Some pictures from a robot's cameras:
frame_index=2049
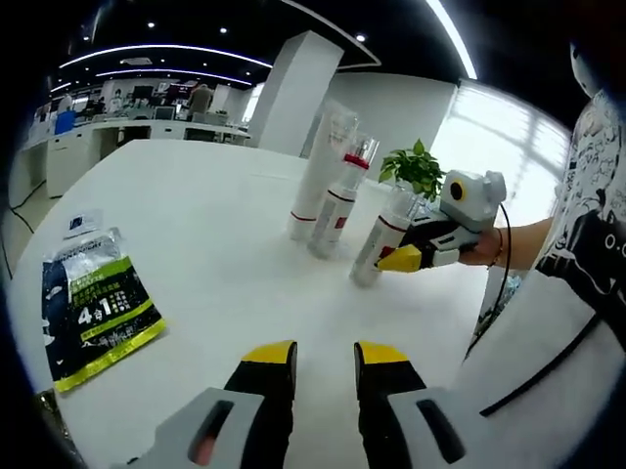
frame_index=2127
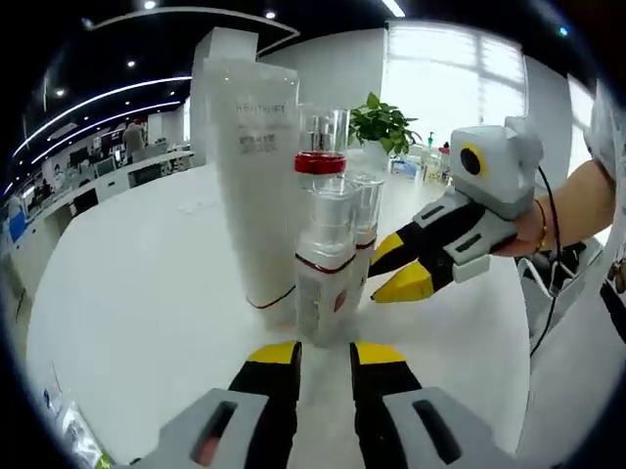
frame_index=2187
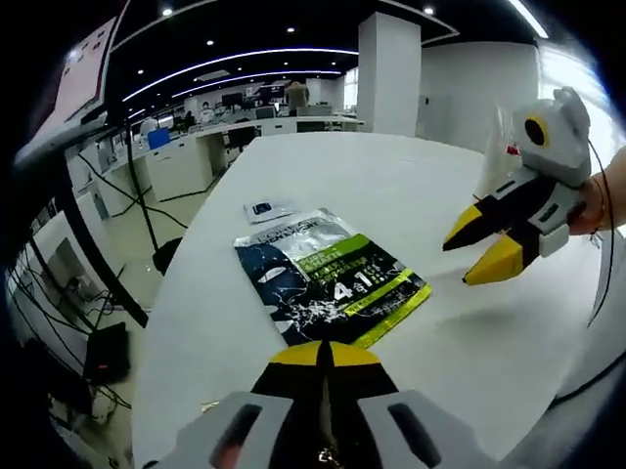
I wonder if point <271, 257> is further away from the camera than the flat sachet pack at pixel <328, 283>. yep
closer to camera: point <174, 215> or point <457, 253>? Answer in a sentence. Between point <174, 215> and point <457, 253>, the one more in the foreground is point <457, 253>.
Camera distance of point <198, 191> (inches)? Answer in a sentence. In this image, the depth of point <198, 191> is roughly 83.6 inches.
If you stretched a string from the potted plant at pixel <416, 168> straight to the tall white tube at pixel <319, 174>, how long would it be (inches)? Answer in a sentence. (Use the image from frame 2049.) Taking depth into account, the potted plant at pixel <416, 168> and the tall white tube at pixel <319, 174> are 37.3 inches apart.
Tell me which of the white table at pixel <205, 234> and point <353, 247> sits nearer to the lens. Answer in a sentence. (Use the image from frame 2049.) Between the white table at pixel <205, 234> and point <353, 247>, the one that comes first in depth is the white table at pixel <205, 234>.
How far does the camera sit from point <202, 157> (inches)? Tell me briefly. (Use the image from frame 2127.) The camera sees point <202, 157> at a depth of 80.4 inches.
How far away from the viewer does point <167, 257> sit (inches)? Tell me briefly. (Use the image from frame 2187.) Point <167, 257> lies at roughly 31.9 inches from the camera.
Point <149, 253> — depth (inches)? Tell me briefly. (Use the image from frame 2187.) Point <149, 253> sits 51.2 inches from the camera.
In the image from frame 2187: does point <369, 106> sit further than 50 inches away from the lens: yep
